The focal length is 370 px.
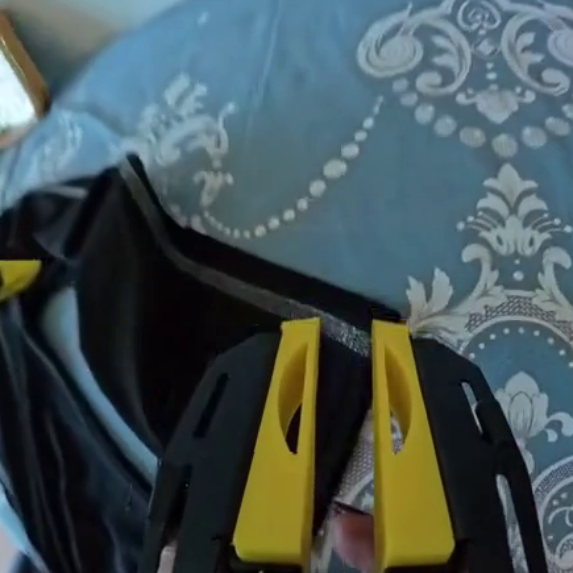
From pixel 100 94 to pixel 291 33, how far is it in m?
0.399

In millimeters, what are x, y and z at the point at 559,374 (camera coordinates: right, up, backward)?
(144, -44, -157)

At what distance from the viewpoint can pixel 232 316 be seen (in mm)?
274

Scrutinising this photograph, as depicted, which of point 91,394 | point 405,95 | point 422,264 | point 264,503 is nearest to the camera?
point 264,503

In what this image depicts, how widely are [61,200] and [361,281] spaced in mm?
477

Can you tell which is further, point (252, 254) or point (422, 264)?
point (252, 254)

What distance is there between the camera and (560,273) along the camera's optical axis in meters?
0.173

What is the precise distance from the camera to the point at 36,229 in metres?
0.505

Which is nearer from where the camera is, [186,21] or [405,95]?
[405,95]

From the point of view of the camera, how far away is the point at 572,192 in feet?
0.597

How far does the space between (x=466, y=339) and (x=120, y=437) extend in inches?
11.74

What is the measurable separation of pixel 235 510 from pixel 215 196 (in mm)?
302

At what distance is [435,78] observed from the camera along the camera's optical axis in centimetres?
25.8

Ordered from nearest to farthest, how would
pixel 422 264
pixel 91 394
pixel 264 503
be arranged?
pixel 264 503, pixel 422 264, pixel 91 394

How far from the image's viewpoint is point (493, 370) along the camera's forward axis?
0.579ft

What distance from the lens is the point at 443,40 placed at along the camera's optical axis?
0.882 ft

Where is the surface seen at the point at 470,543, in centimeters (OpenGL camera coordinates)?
(3.2, -4.5, -5.0)

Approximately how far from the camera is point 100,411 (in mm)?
328

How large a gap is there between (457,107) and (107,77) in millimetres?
630

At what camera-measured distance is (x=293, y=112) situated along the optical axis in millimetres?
319

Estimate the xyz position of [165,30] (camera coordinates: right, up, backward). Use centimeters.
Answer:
(-21.5, 42.7, -53.9)

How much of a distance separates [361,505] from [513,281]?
0.160 metres

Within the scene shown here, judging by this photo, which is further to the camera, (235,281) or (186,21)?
(186,21)
